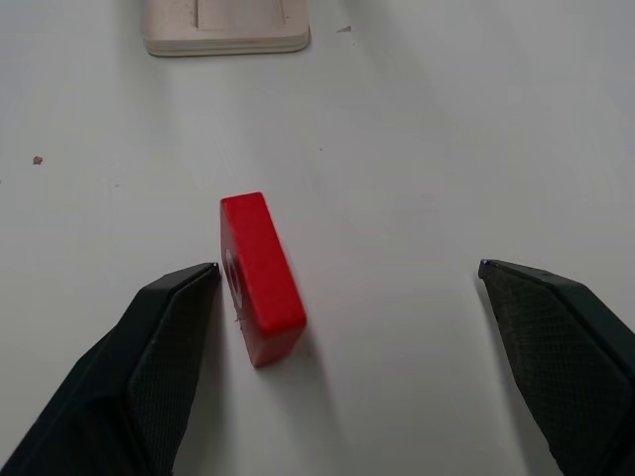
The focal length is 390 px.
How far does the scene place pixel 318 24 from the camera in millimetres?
158

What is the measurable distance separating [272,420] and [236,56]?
125 millimetres

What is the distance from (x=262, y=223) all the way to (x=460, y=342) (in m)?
0.063

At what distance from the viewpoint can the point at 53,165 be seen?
0.118 metres

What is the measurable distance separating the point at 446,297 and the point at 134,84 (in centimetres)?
12.5

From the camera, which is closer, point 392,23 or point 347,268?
point 347,268

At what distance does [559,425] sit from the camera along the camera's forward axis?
0.231ft

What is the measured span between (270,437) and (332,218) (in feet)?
0.201

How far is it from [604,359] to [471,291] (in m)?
0.052

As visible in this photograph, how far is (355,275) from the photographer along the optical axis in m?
0.111

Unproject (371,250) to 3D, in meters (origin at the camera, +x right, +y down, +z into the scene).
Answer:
(0.017, 0.004, 0.115)

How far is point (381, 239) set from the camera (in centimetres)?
11.7

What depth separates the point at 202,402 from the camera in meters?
0.093

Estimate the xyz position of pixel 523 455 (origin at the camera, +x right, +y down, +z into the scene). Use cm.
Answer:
(5.1, 5.3, 9.4)

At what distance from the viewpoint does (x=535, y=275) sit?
0.269 ft

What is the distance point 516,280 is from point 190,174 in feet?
0.310

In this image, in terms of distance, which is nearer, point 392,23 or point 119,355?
point 119,355

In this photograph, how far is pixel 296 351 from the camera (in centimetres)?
10.0

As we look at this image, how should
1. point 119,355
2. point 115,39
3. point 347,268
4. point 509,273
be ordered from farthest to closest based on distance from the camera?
point 115,39 > point 347,268 > point 509,273 > point 119,355

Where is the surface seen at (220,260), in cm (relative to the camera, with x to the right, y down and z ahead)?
(-2.5, 0.6, 10.8)

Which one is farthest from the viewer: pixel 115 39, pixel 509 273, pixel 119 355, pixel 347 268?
pixel 115 39

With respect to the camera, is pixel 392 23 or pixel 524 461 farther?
pixel 392 23

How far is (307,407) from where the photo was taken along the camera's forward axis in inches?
3.74
